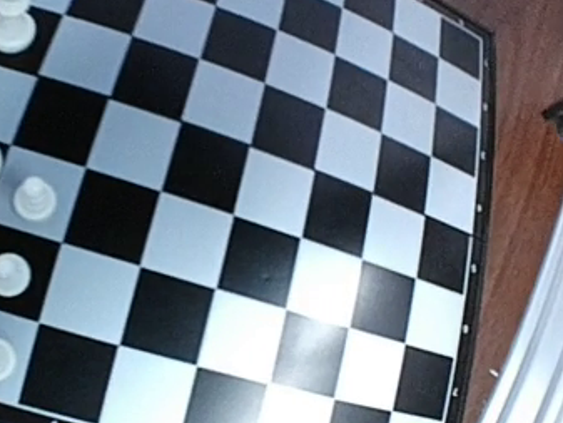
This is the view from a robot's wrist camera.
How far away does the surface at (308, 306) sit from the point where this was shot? 0.236m
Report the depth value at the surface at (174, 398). 0.204m
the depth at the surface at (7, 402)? 0.178m
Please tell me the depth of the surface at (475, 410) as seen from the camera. 0.282m
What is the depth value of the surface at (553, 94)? 0.371m
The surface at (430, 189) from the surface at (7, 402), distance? 0.216m
